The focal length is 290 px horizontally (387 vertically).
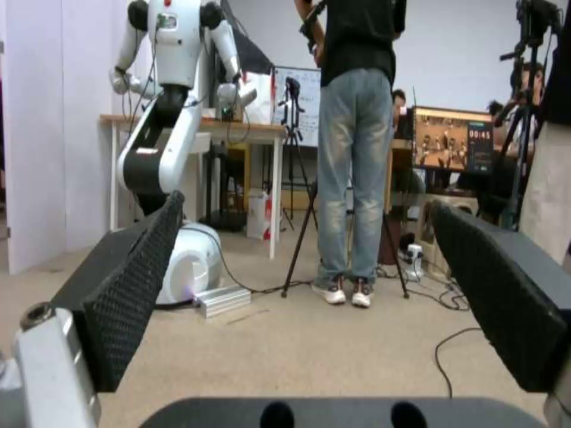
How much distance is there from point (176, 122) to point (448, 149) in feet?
5.230

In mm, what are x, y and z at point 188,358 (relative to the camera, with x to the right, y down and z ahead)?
(-313, 343, 924)

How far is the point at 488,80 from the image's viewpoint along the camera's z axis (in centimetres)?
357.1

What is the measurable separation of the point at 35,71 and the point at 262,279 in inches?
56.97

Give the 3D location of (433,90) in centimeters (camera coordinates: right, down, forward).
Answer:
(188.2, -120.2, 364.1)

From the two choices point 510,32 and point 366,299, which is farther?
point 510,32

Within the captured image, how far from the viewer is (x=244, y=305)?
4.187 ft

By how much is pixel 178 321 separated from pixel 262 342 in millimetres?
350

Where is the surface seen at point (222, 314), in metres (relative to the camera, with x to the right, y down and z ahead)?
(-0.260, 0.302, 1.189)

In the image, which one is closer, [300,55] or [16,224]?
[16,224]

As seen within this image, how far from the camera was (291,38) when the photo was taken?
12.031 feet

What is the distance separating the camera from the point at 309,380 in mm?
865

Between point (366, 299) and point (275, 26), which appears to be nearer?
point (366, 299)

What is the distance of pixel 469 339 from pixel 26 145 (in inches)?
85.24

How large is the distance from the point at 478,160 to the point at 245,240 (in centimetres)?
161.5

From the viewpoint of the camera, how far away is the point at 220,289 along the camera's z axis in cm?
130.2

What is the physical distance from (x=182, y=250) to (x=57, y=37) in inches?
50.14

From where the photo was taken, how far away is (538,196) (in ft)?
3.783

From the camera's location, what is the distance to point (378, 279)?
1654mm

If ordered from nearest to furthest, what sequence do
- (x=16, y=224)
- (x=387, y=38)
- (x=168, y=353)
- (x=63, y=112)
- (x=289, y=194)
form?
(x=168, y=353) < (x=387, y=38) < (x=16, y=224) < (x=63, y=112) < (x=289, y=194)

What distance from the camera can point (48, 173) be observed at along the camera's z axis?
5.175 feet

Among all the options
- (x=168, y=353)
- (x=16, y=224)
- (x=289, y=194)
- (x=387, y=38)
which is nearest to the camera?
(x=168, y=353)

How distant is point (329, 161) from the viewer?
4.200 feet
